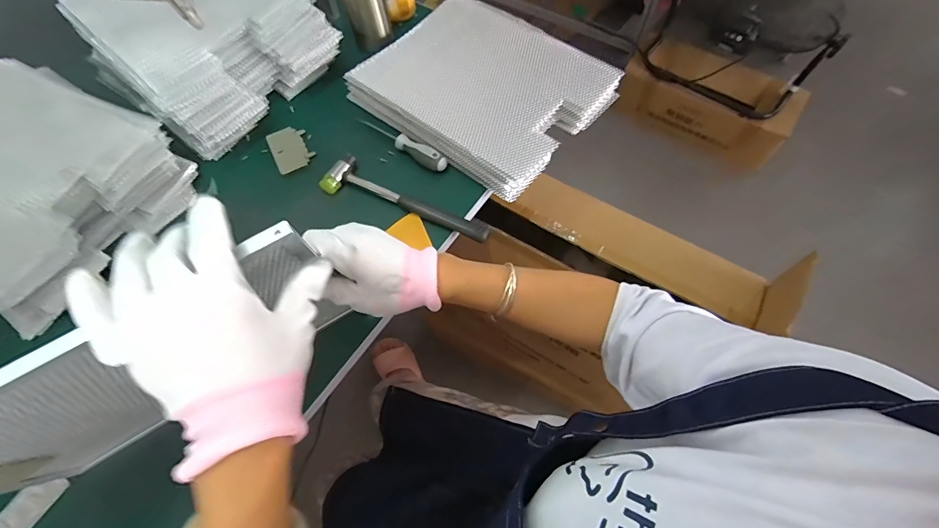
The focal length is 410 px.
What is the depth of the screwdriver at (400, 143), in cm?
60.0
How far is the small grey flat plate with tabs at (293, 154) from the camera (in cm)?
61.4
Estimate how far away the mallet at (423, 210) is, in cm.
55.4
